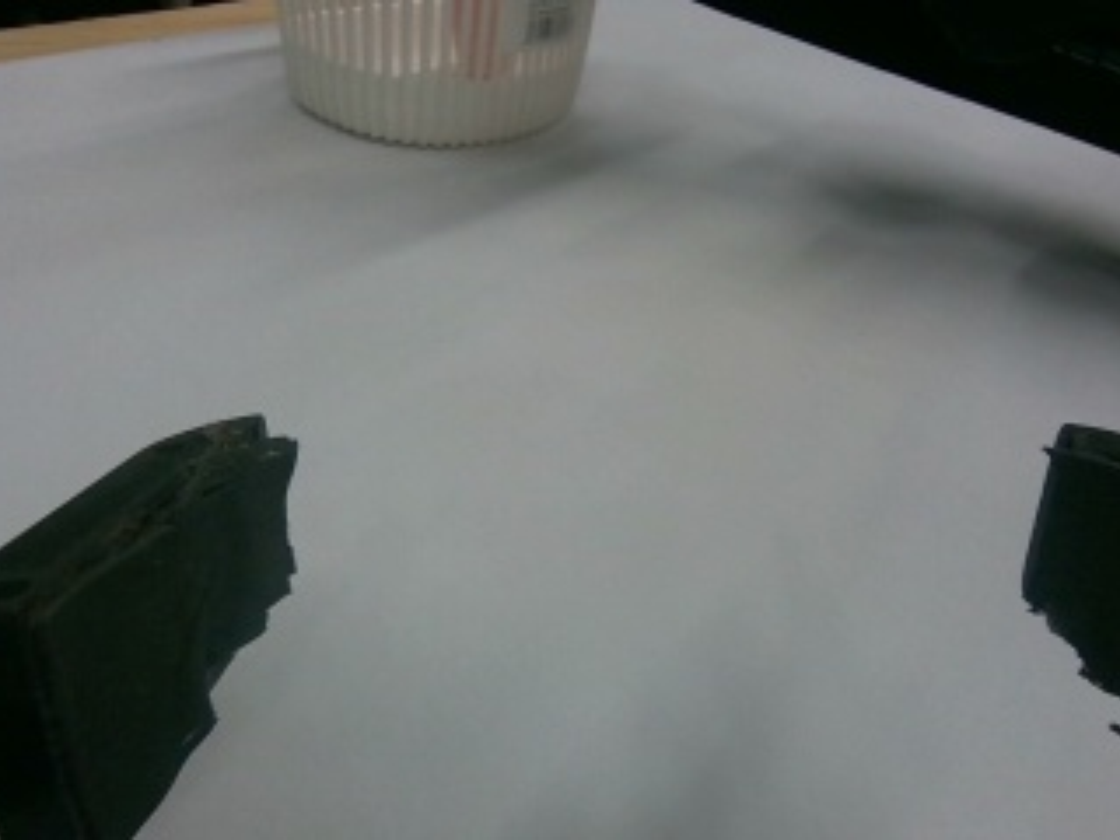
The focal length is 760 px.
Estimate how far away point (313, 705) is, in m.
0.153
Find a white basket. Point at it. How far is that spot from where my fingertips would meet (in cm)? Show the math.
Where the fingertips would meet: at (646, 471), depth ≈ 11.4 cm
White basket: at (418, 71), depth ≈ 31.8 cm
Forward = object depth - fingertip depth = 31.8 - 11.4 = 20.4 cm
Right of the fingertips ≈ -7.8 cm
Down from the fingertips ≈ -15.4 cm
Straight-line distance = √(forward² + right² + down²) = √(20.4² + (-7.8)² + (-15.4)²) = 26.7 cm
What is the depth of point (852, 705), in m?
0.173
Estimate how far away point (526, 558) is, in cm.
18.8
